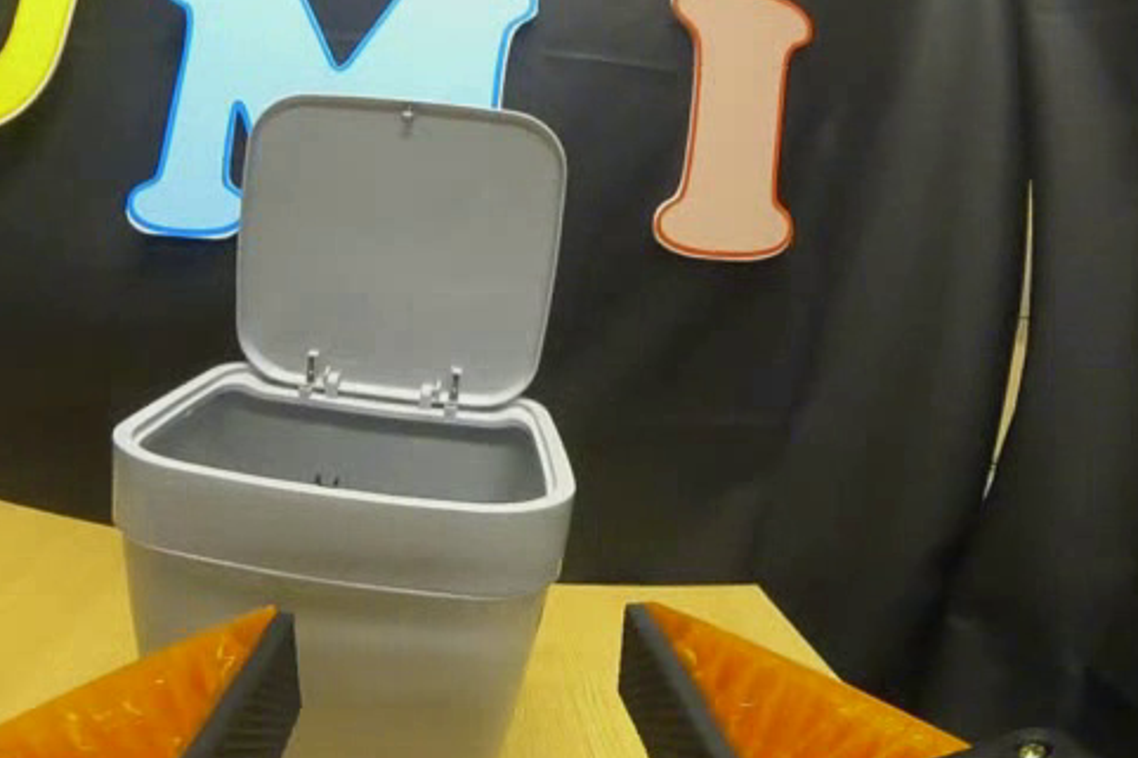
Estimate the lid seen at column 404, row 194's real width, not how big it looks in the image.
Maybe 19.0 cm.
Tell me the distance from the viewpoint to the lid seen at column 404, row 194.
Roughly 43.1 cm.
